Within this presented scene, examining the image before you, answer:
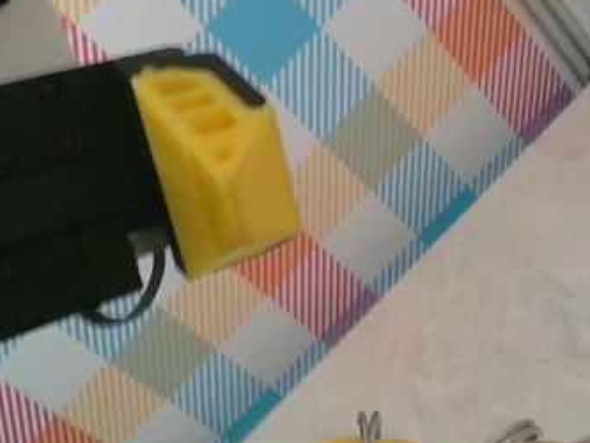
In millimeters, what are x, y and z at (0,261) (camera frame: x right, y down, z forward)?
(-79, 11, 195)

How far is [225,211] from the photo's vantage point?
0.14 metres

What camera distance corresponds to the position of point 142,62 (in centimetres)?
19.2

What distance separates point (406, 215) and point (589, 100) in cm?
24.6

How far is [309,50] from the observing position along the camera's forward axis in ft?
2.46

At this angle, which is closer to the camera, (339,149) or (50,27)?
(50,27)

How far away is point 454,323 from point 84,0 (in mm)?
477

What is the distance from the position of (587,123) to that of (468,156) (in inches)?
6.06

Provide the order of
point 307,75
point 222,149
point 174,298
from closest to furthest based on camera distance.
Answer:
1. point 222,149
2. point 307,75
3. point 174,298

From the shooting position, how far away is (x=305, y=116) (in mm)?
772

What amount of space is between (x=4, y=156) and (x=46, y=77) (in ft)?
0.08

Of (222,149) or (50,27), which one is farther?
(50,27)

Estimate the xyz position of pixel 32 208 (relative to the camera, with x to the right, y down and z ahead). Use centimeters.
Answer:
(-7.2, -0.4, 19.8)

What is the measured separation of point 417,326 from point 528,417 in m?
0.19

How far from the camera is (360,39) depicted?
0.76 metres

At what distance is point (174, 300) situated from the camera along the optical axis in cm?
80.8

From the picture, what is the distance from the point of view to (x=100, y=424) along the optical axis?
33.00 inches

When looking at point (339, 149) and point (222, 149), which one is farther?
point (339, 149)

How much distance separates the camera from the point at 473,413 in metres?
0.56

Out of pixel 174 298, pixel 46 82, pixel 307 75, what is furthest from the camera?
pixel 174 298

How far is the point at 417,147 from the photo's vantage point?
0.81m

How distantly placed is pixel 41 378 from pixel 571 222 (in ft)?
1.95

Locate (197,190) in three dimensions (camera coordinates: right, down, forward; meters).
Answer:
(-0.022, -0.007, 0.159)
